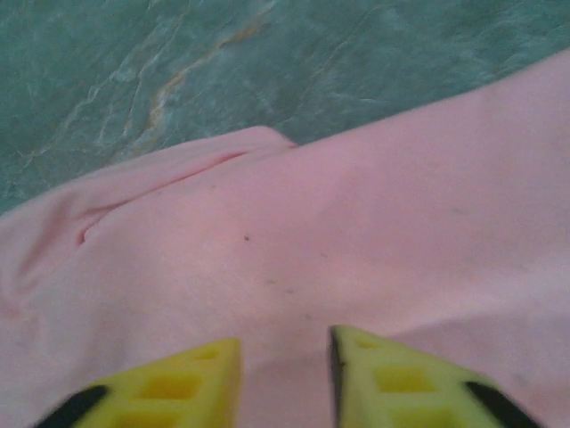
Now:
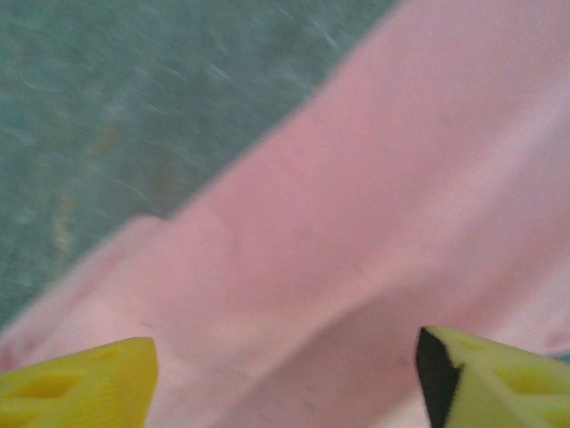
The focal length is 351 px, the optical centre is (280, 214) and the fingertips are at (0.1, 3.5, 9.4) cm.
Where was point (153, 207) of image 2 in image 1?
[276, 122]
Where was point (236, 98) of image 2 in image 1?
[404, 51]
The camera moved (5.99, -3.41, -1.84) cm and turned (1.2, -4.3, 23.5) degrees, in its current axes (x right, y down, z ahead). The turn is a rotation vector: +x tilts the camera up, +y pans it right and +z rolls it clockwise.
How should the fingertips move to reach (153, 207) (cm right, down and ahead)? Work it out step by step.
Same point in image 1: (276, 122)
Lens distortion: small
Corrected for the turn = (276, 122) rotated by (-1.2, 4.3, -23.5) degrees = (267, 134)
Parallax in x = 267 - 153 = 114 px
Pixels from centre = 267 - 280 = -13 px
Depth = (focal length · move right - pixels from centre · move ahead) / parallax = (351 · 5.99 - (-13) · (-1.84)) / 114 = (2102.49 - 23.92) / 114 = 2078.57 / 114 = 18.2 cm
Right of the camera = (x - centre x) · depth / focal length = (153 - 280) · 18.2 / 351 = -6.6 cm
Down from the camera = (y - centre y) · depth / focal length = (207 - 214) · 18.2 / 351 = -0.4 cm
Offset = (right, down, depth) - fingertips = (-6.6, -0.4, 18.2) - (0.1, 3.5, 9.4) = (-6.7, -3.9, 8.8) cm
Between the fingers? no
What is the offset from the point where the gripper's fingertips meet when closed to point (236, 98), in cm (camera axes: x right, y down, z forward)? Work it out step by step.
Same point in image 1: (404, 51)
Lens distortion: small
Corrected for the turn = (404, 51) rotated by (-1.2, 4.3, -23.5) degrees = (356, 15)
Parallax in x = 356 - 236 = 120 px
Pixels from centre = 356 - 280 = 76 px
Depth = (focal length · move right - pixels from centre · move ahead) / parallax = (351 · 5.99 - 76 · (-1.84)) / 120 = (2102.49 - (-139.84)) / 120 = 2242.33 / 120 = 18.7 cm
Right of the camera = (x - centre x) · depth / focal length = (236 - 280) · 18.7 / 351 = -2.3 cm
Down from the camera = (y - centre y) · depth / focal length = (98 - 214) · 18.7 / 351 = -6.2 cm
Offset = (right, down, depth) - fingertips = (-2.3, -6.2, 18.7) - (0.1, 3.5, 9.4) = (-2.4, -9.7, 9.3) cm
Between the fingers? no
